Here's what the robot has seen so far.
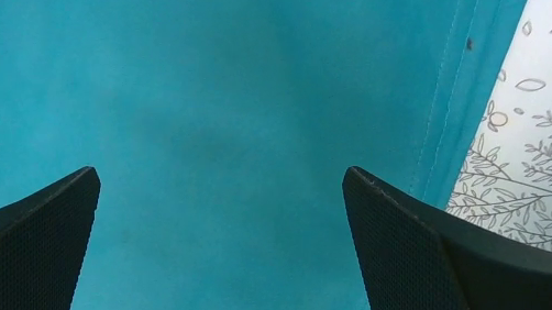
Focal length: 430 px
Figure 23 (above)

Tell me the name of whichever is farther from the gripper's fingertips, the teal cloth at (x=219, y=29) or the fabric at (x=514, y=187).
the fabric
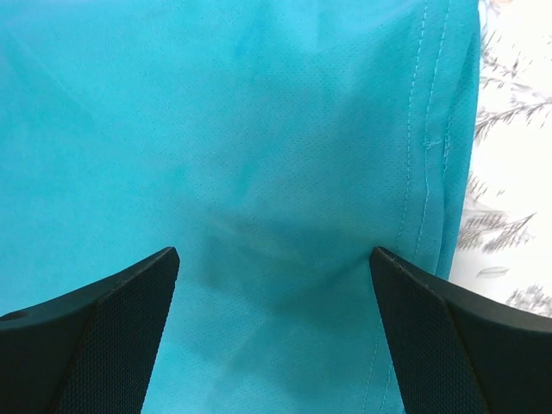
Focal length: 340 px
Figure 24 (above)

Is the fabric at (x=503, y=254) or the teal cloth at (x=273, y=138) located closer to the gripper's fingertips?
the teal cloth
